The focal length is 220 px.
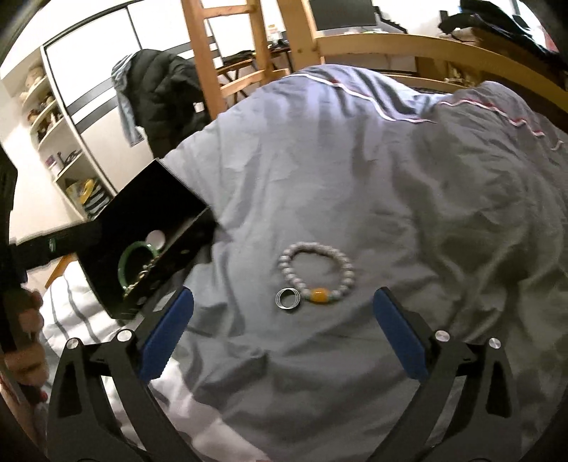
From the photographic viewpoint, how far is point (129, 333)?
0.199 feet

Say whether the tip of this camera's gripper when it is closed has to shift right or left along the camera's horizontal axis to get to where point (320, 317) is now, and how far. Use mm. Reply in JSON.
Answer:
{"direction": "right", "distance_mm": 29}

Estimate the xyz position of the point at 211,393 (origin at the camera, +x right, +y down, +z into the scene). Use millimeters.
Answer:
(-62, 139, 141)

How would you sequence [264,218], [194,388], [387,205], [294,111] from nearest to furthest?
1. [194,388]
2. [387,205]
3. [264,218]
4. [294,111]

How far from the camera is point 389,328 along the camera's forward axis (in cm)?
8.4

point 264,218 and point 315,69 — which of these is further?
point 315,69

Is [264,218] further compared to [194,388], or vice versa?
[264,218]

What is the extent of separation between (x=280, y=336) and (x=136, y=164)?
2.119m

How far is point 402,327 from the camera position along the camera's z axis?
7.4cm

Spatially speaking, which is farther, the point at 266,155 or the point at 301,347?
the point at 266,155

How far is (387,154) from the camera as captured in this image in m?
0.269

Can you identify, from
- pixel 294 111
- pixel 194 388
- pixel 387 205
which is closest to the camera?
pixel 194 388

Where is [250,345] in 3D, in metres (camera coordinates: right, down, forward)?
(-0.029, 0.099, 0.168)

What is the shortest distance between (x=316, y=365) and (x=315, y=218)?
0.495 feet

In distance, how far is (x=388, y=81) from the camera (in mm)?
367

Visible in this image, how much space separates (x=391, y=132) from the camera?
30.8 centimetres

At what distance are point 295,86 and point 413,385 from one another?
479 millimetres

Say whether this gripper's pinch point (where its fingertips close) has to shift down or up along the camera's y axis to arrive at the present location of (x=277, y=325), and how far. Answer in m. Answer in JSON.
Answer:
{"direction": "down", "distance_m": 0.047}

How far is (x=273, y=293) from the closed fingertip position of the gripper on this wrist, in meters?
0.074

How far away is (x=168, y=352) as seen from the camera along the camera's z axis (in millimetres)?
72

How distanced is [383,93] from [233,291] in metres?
0.456

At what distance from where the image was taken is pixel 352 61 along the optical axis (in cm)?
136.8

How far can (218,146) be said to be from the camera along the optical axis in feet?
1.074

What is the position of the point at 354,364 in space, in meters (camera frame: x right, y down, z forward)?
(0.054, 0.105, 0.141)

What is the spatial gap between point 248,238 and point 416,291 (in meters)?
0.180

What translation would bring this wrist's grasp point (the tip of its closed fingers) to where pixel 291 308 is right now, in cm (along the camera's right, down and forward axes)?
(0.5, 3.3, 5.6)

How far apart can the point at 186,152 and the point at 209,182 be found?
8.9 cm
